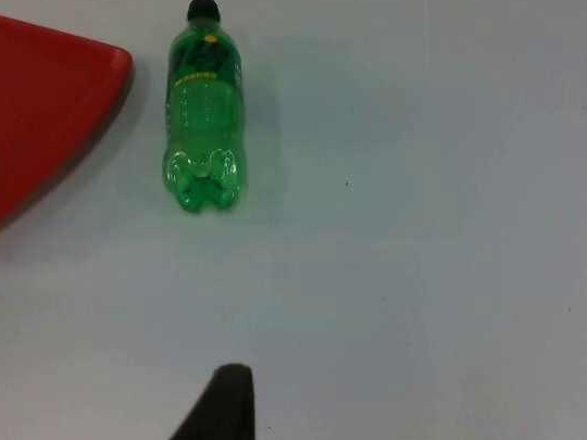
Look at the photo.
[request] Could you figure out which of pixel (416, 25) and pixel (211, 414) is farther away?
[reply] Pixel (416, 25)
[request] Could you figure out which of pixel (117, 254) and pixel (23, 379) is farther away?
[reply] Pixel (117, 254)
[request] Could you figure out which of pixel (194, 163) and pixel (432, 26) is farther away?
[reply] Pixel (432, 26)
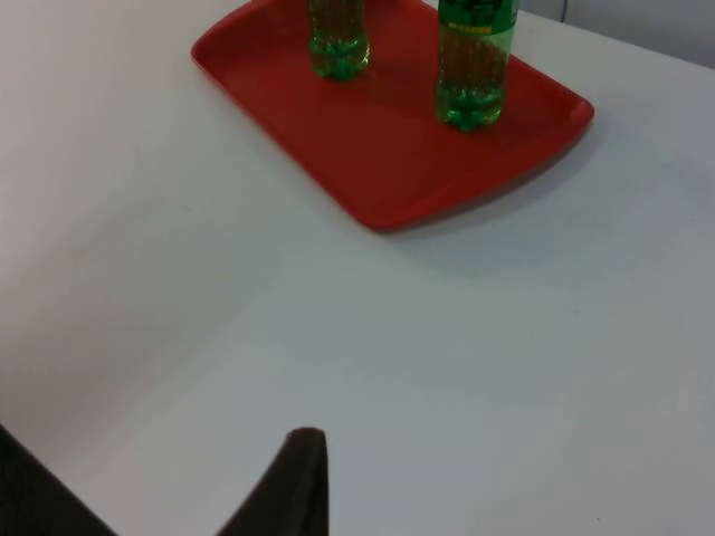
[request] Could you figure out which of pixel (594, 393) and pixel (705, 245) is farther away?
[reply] Pixel (705, 245)
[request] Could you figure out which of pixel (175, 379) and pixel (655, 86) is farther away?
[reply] Pixel (655, 86)
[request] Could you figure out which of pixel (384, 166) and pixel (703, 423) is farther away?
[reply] Pixel (384, 166)
